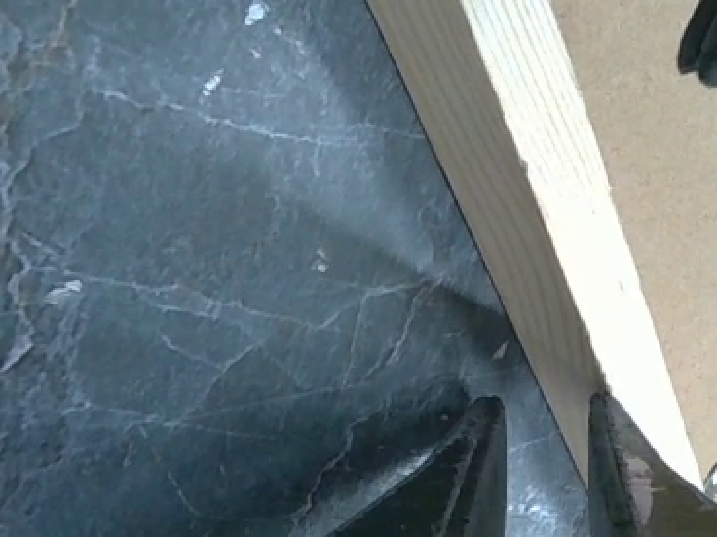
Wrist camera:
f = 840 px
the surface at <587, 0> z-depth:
13 centimetres
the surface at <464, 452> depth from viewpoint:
11 centimetres
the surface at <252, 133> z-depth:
12 centimetres
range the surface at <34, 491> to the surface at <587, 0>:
10 centimetres
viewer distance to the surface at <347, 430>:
14 centimetres
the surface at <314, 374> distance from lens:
13 centimetres
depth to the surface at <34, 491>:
11 centimetres
